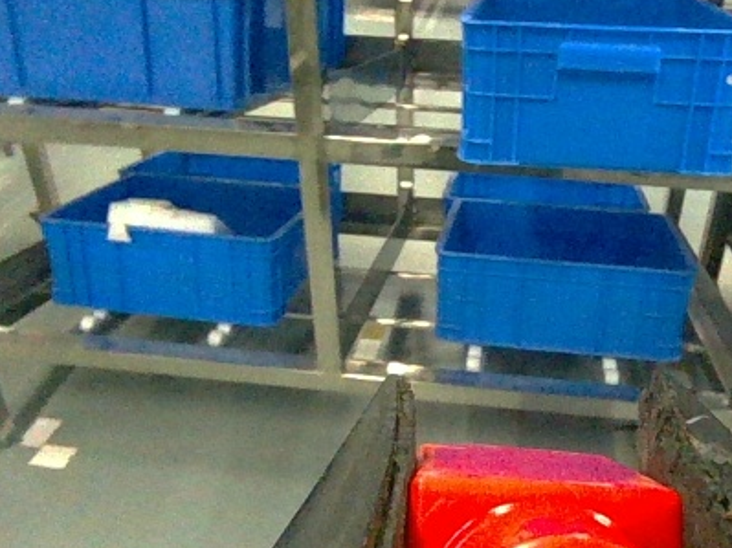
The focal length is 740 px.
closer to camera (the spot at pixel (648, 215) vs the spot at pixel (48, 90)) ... spot at pixel (48, 90)
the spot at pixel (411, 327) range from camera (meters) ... 1.6
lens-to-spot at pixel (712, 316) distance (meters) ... 1.3
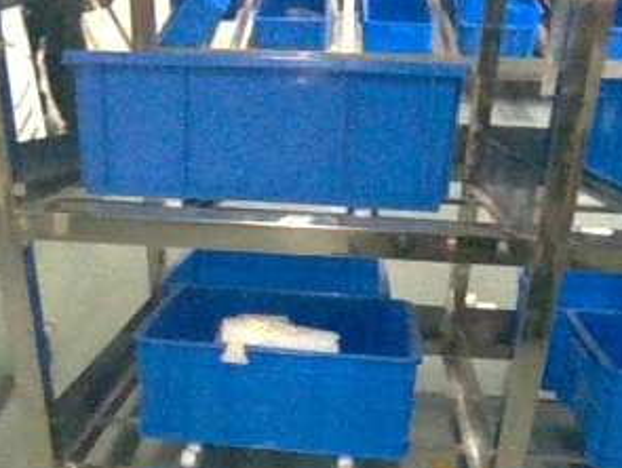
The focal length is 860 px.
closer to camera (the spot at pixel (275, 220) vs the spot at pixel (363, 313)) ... spot at pixel (275, 220)
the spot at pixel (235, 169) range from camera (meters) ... 1.1
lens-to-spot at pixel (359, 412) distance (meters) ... 1.2
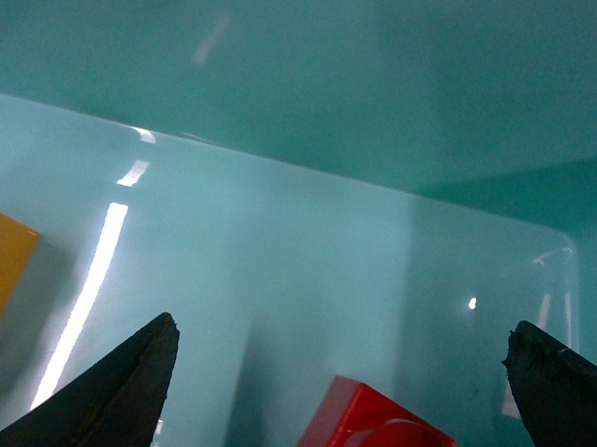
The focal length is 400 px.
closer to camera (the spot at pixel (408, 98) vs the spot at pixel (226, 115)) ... spot at pixel (408, 98)
